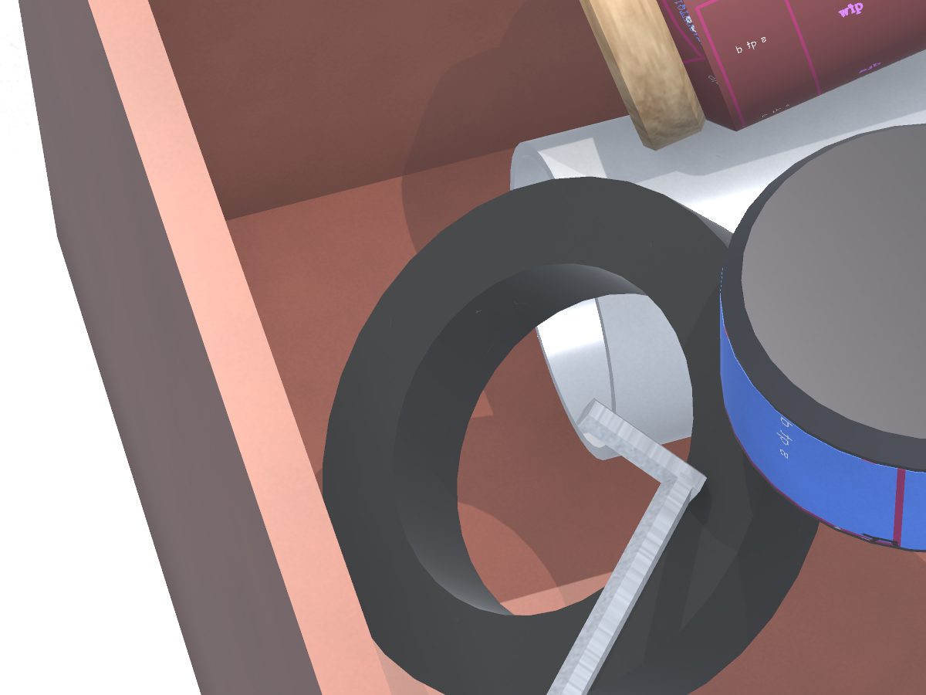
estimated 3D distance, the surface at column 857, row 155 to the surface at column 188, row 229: 14.1 cm
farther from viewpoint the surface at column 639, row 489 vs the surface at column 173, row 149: the surface at column 639, row 489
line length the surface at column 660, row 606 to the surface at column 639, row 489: 14.8 cm
